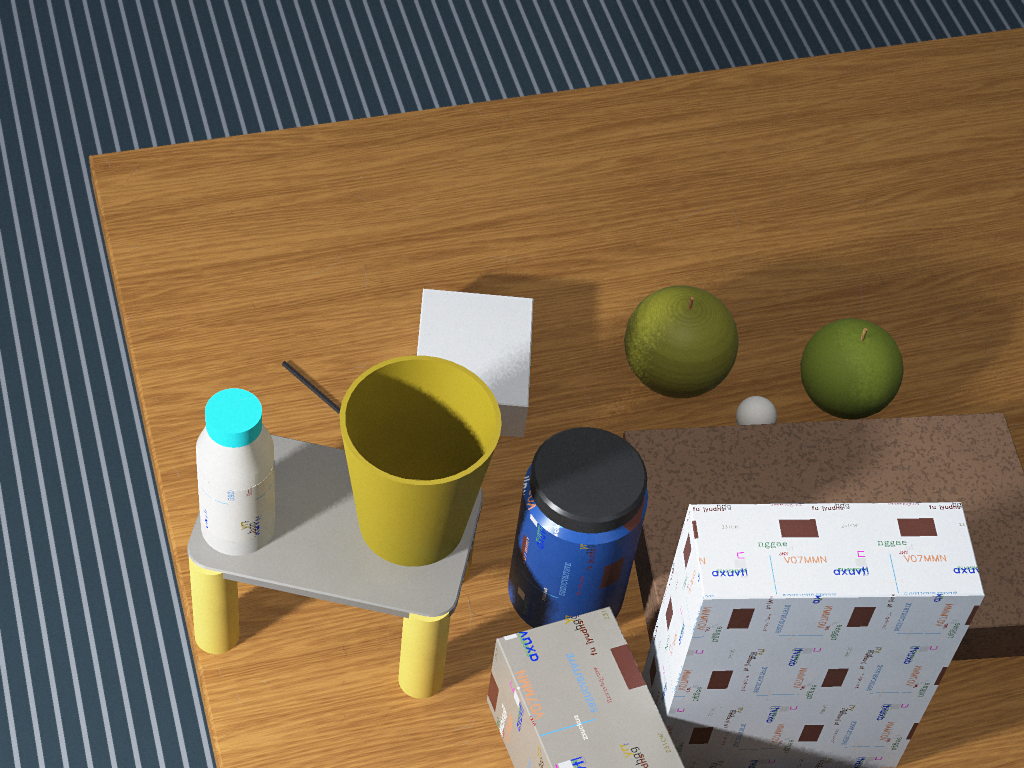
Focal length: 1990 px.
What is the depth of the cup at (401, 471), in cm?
116.1
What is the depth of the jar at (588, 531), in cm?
115.1
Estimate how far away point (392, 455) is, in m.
1.15
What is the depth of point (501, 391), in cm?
129.2
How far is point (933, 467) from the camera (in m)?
1.28
